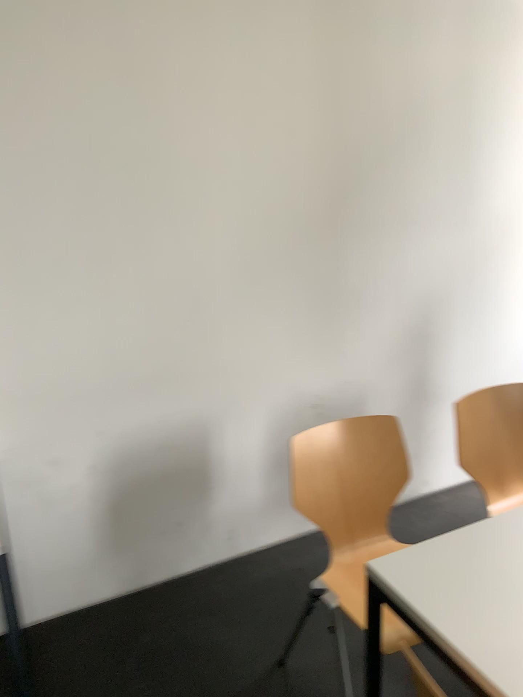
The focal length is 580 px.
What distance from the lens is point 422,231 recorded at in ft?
8.60

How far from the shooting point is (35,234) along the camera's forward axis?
1.90 meters

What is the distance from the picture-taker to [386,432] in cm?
197

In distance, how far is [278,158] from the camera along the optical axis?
2.23 m

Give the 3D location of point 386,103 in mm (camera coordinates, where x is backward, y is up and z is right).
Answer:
(-2391, 980, 522)

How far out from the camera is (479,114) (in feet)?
8.57

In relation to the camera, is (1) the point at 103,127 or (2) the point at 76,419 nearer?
(1) the point at 103,127

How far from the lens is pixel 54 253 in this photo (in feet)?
6.37

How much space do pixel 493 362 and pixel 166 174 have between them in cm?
189

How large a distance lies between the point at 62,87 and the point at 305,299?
3.90 ft

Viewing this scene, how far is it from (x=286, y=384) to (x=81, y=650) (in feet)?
4.13

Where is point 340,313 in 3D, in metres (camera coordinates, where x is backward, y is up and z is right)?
(-2.53, 0.12, 0.35)

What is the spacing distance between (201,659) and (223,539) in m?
0.57

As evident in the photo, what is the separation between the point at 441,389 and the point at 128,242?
1.70 metres

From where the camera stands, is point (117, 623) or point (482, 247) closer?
point (117, 623)

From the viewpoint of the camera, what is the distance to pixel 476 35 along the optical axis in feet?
8.25

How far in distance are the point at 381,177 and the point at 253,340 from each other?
886 millimetres

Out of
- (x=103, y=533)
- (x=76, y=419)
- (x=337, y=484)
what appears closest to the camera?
(x=337, y=484)

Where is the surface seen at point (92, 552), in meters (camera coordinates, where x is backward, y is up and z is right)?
(-2.26, -0.83, -0.65)

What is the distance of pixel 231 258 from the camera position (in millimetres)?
2240

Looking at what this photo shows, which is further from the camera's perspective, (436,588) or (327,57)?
(327,57)

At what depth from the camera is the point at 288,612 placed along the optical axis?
7.32 feet

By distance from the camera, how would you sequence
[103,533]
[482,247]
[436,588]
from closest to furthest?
[436,588]
[103,533]
[482,247]
